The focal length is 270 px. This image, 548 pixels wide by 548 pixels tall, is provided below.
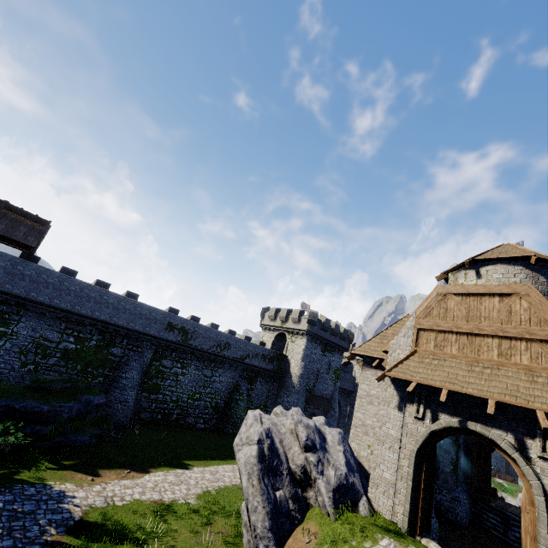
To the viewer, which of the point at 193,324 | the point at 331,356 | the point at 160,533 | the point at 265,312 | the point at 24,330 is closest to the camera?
the point at 160,533

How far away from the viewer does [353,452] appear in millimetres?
13125

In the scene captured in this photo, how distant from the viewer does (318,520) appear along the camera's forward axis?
9711 millimetres

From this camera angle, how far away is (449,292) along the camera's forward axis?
37.9ft

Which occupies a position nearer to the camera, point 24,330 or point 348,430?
point 24,330

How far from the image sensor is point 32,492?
12.0 meters

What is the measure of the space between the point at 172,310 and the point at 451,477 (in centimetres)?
2857

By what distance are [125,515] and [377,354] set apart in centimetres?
1439

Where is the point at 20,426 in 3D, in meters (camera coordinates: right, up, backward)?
(-14.30, -8.61, -15.44)

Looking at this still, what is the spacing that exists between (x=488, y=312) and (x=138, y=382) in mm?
26745

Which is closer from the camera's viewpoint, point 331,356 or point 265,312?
point 331,356

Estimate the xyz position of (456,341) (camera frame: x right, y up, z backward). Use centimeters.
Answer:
(716, -263, -1073)

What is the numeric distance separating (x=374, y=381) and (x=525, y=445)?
7.12 meters

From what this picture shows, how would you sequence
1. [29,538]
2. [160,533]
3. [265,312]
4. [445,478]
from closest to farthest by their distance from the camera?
[29,538]
[160,533]
[445,478]
[265,312]

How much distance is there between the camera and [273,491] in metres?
10.2

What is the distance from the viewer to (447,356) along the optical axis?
10656 millimetres

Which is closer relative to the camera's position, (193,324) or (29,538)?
(29,538)

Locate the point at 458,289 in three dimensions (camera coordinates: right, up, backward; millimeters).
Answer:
(7660, -658, -11375)

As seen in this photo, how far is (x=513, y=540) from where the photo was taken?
1395 cm

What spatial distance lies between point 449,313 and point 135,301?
2473 cm

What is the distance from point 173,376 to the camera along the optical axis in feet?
92.6

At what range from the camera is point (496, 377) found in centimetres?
923

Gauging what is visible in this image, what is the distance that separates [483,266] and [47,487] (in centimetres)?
2366
